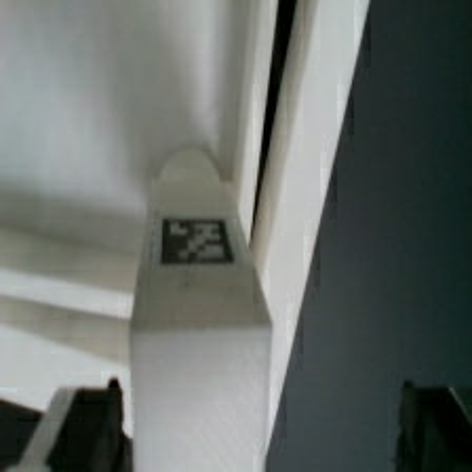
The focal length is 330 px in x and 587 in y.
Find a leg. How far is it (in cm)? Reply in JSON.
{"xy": [201, 317], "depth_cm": 7.5}
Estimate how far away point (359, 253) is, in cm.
18.8
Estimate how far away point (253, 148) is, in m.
0.14
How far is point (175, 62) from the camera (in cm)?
15.2
